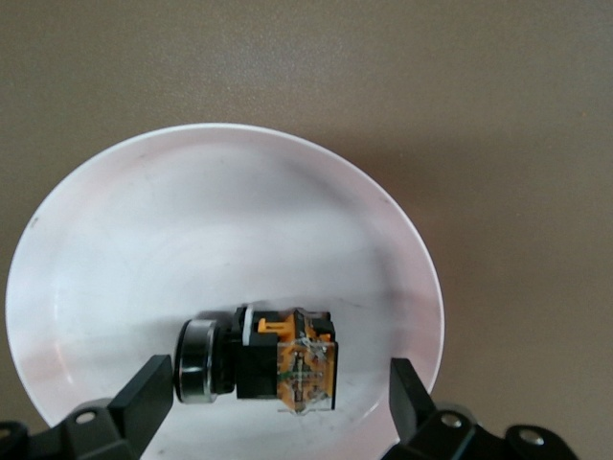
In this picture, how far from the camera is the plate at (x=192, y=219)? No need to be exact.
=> roughly 16 centimeters
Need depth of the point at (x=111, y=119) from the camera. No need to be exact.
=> roughly 15 centimeters
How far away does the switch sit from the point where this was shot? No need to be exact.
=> roughly 15 centimeters
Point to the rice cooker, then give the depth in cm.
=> not in frame
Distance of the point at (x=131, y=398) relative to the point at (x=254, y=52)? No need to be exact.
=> roughly 13 centimeters
